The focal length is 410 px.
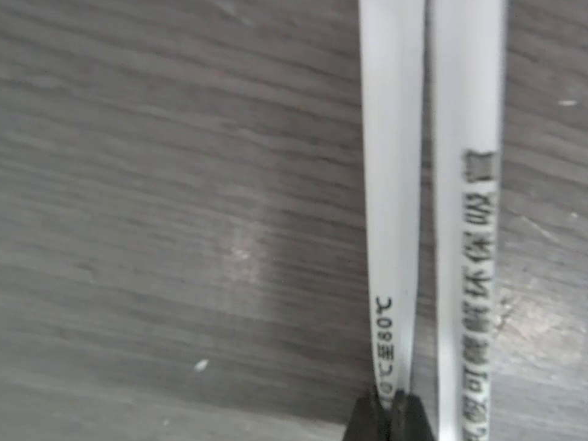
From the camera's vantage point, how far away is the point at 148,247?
91 mm

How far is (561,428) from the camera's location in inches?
3.58

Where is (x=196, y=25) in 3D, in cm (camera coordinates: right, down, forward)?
(-1.6, -3.2, 7.3)

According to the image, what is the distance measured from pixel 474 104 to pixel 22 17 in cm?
7.9

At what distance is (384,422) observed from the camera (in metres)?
0.086

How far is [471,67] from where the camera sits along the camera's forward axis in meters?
0.065

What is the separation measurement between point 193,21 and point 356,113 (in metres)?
0.032

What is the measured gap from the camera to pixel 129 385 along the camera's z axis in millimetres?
104

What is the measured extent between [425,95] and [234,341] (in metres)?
0.064

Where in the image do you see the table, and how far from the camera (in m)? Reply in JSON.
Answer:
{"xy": [42, 159], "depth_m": 0.087}

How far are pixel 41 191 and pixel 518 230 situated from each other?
9.4 cm

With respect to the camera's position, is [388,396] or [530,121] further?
[388,396]

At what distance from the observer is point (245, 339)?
0.095 m

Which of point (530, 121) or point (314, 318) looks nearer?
point (530, 121)

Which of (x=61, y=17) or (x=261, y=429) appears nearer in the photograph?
(x=61, y=17)

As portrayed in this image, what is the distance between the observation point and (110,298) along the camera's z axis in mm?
96

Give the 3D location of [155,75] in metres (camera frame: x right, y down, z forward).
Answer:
(-0.024, -0.025, 0.078)

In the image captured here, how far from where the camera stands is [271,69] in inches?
2.89
